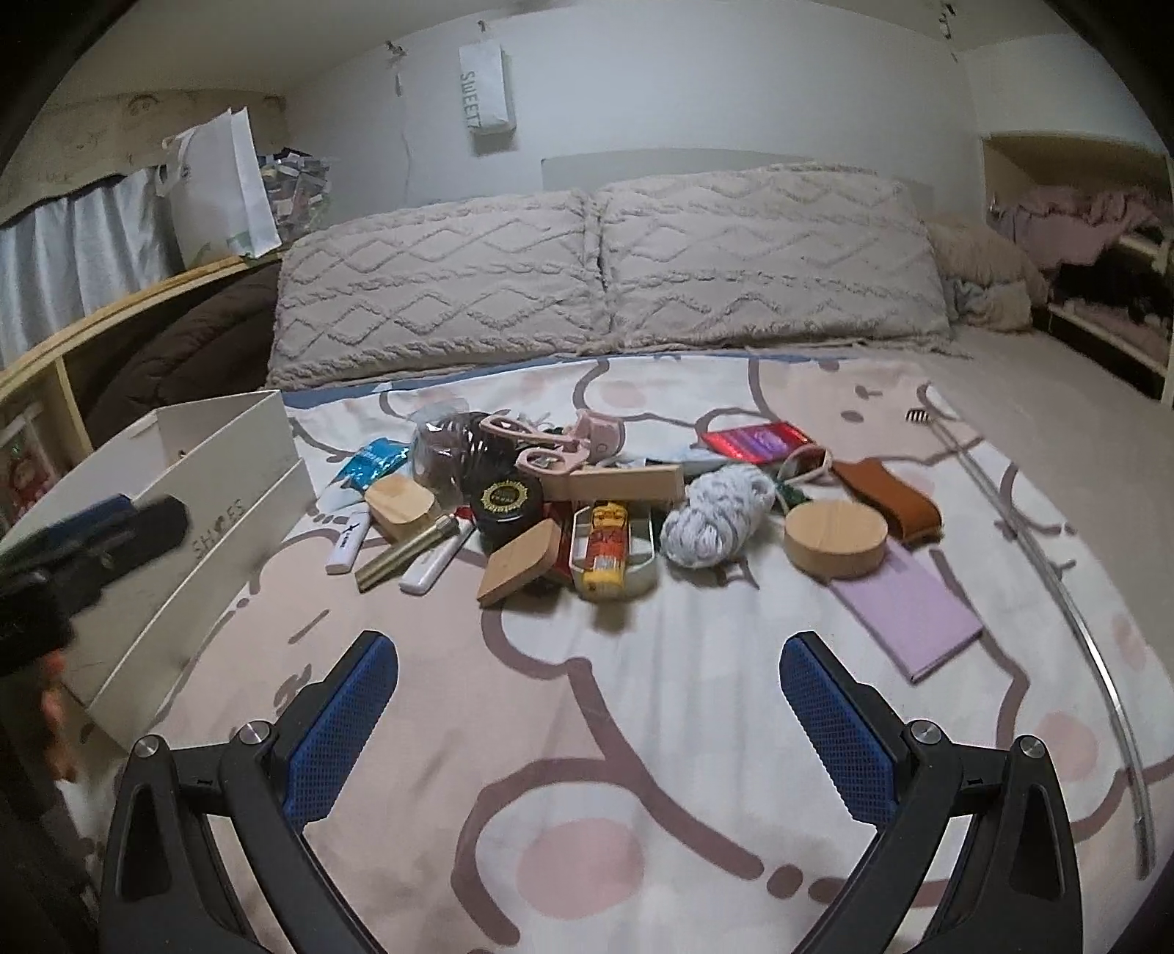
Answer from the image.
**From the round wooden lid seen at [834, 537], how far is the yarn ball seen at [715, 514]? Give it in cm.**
~7.3 centimeters

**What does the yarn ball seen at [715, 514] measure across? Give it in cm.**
~4.5 centimeters

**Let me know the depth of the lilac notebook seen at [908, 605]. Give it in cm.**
~20.1 centimeters

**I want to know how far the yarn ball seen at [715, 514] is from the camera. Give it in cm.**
~24.4 centimeters

